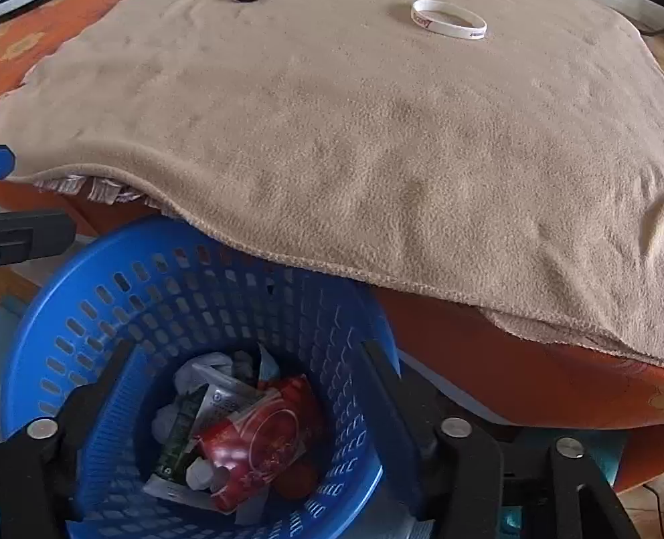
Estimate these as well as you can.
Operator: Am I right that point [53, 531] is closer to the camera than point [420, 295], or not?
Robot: Yes.
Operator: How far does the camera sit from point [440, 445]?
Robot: 8 centimetres.
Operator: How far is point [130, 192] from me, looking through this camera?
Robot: 21 centimetres.
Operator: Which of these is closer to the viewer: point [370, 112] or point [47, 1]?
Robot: Point [370, 112].
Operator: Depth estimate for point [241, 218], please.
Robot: 21 centimetres.
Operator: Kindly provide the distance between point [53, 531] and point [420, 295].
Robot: 19 centimetres.
